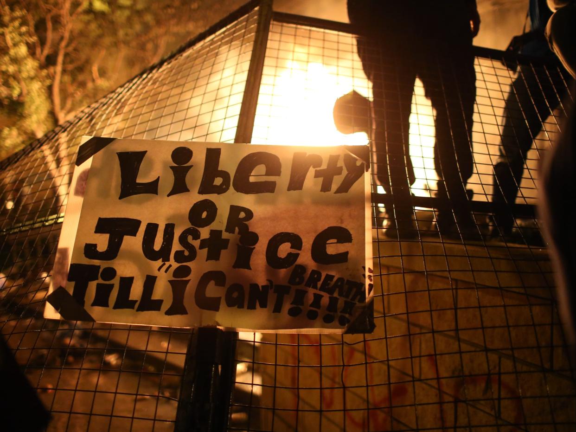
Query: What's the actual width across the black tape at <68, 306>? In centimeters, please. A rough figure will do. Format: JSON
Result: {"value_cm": 4}
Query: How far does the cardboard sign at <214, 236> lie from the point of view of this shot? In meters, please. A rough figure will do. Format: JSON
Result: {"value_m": 0.73}
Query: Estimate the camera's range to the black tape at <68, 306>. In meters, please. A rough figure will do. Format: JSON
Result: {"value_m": 0.71}
